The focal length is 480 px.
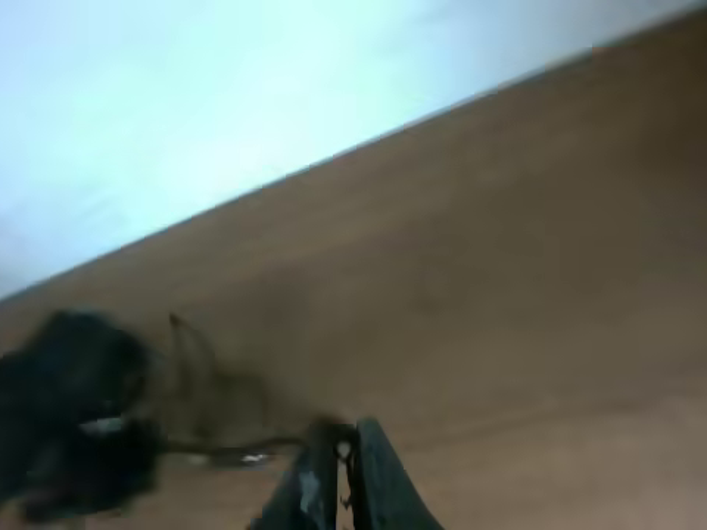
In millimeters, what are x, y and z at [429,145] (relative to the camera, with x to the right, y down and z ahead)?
(101, -159, 634)

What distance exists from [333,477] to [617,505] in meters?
0.41

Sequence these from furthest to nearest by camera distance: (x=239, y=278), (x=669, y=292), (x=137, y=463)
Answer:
(x=239, y=278), (x=669, y=292), (x=137, y=463)

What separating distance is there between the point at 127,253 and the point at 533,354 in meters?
0.61

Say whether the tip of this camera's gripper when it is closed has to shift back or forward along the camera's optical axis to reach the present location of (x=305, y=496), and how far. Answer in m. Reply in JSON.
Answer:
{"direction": "back", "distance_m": 0.033}

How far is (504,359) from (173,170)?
0.49 meters

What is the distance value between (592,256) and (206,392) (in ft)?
1.50

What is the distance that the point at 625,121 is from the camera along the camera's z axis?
54.5 centimetres

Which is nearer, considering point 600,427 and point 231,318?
point 600,427

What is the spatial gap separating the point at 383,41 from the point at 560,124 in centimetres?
23.4

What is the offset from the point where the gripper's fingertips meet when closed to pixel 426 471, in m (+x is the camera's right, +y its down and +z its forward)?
(0.068, 0.156, 0.345)

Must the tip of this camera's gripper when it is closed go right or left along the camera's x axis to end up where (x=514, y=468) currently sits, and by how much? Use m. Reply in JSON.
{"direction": "right", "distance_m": 0.141}

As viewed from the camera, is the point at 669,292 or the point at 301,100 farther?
the point at 301,100

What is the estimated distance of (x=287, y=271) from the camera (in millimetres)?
616

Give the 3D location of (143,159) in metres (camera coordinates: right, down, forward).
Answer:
(-0.279, -0.140, 0.633)

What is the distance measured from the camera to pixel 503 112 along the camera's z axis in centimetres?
61.6

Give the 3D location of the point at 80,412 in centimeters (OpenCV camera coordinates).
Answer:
(-17.7, 9.6, 30.8)

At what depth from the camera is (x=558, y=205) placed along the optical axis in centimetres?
52.3

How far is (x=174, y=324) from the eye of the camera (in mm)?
644

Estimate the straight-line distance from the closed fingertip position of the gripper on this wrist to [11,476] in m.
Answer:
0.26

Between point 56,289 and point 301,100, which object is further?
point 56,289

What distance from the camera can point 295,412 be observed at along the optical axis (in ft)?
1.69

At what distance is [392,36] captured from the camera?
0.55 metres

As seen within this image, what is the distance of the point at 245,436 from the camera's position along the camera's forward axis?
1.719 feet

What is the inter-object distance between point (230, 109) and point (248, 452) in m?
0.40

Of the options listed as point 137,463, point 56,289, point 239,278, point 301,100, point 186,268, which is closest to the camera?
point 137,463

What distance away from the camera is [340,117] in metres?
0.63
